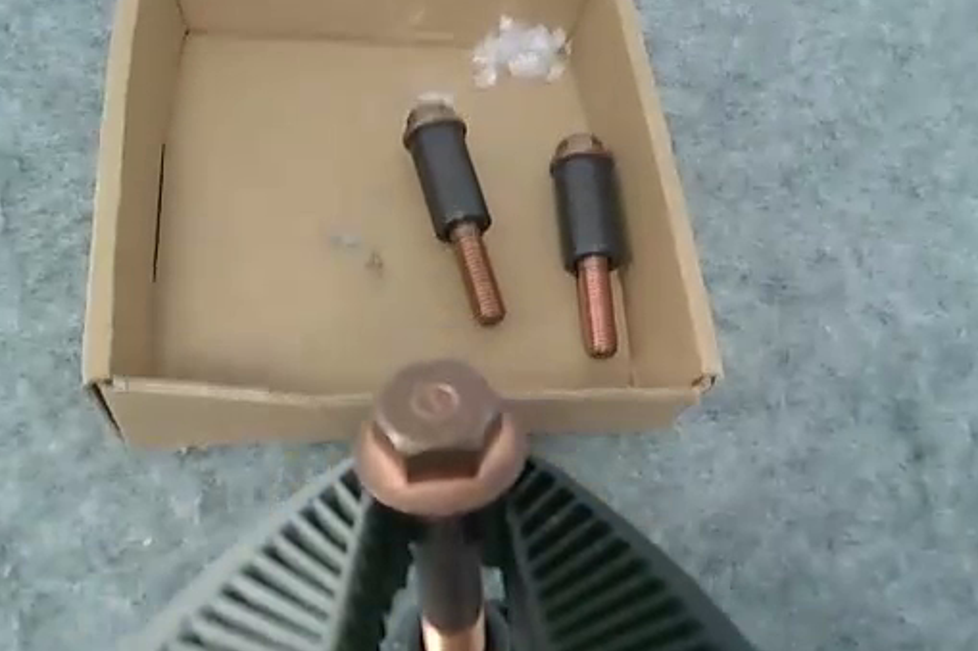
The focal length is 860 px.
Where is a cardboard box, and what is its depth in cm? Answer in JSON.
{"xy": [118, 208], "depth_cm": 21.2}
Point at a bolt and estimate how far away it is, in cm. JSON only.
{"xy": [440, 423], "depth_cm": 10.5}
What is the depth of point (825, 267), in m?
0.29
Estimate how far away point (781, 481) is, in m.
0.26
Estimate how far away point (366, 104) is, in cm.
29.0
